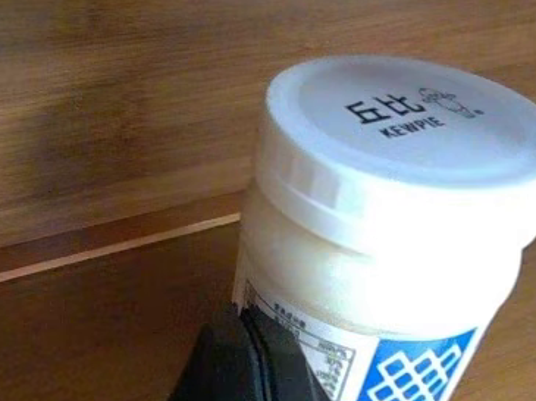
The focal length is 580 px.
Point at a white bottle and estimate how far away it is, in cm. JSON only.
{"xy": [404, 185], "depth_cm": 8.5}
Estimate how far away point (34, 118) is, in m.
0.187
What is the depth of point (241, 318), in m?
0.094
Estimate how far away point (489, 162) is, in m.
0.092
